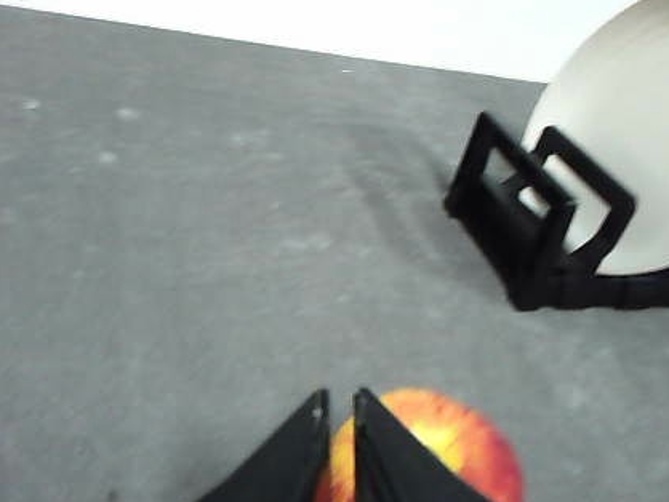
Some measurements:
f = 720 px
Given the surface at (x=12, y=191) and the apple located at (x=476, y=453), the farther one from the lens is the surface at (x=12, y=191).
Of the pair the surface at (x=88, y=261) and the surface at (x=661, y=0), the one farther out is the surface at (x=661, y=0).
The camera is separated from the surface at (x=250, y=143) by 55.0 centimetres.
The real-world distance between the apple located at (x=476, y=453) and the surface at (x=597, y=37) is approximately 38.8 centimetres.
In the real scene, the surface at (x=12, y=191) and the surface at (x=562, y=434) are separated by 33.2 centimetres, point to point.
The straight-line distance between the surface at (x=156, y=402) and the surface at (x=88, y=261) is 10.6 centimetres.
